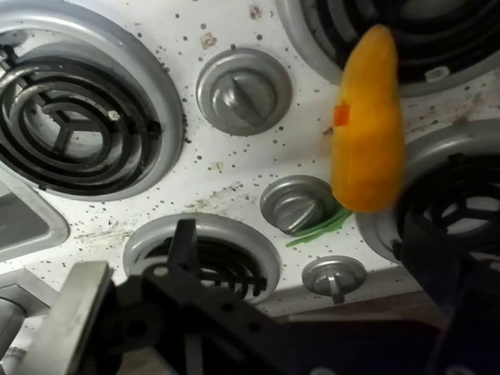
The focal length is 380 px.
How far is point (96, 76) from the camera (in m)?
0.203
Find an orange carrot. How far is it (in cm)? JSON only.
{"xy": [370, 125], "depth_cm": 18.2}
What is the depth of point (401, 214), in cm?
25.6
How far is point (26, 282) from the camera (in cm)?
35.6
